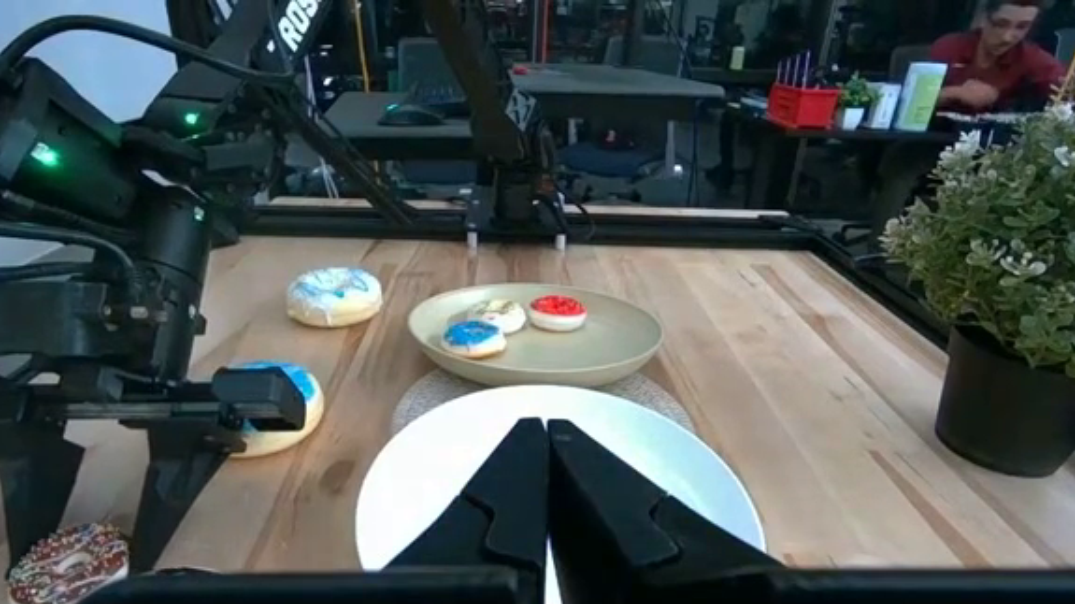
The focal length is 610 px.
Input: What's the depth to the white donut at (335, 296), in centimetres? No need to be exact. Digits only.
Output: 53
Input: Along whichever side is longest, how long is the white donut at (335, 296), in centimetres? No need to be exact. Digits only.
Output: 8
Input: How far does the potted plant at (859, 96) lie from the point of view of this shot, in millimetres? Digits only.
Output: 2322
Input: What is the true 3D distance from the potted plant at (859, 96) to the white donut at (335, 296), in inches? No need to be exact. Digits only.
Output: 100
